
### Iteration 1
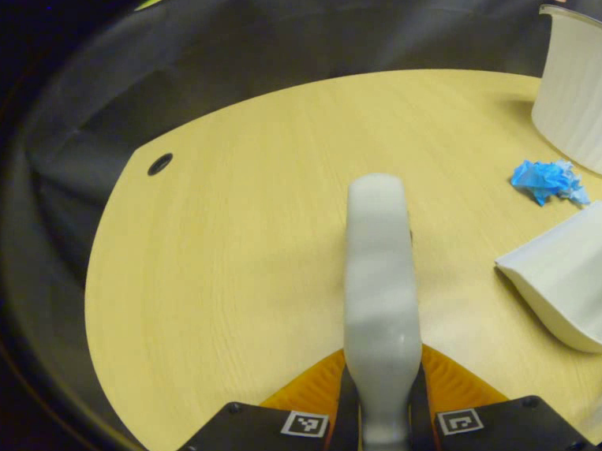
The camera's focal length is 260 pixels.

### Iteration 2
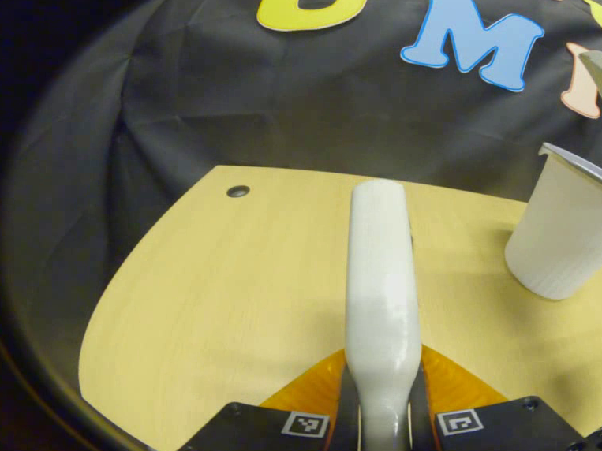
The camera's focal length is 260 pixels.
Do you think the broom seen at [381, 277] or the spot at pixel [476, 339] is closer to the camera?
the broom seen at [381, 277]
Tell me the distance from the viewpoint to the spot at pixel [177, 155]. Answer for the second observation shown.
about 0.785 m
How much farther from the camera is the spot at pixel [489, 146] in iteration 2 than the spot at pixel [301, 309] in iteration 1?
0.338 m
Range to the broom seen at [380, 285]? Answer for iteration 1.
about 0.114 m
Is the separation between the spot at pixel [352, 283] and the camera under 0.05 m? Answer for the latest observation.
no
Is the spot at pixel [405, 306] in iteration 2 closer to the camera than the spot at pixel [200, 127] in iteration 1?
yes
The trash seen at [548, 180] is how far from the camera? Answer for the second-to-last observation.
about 0.157 m
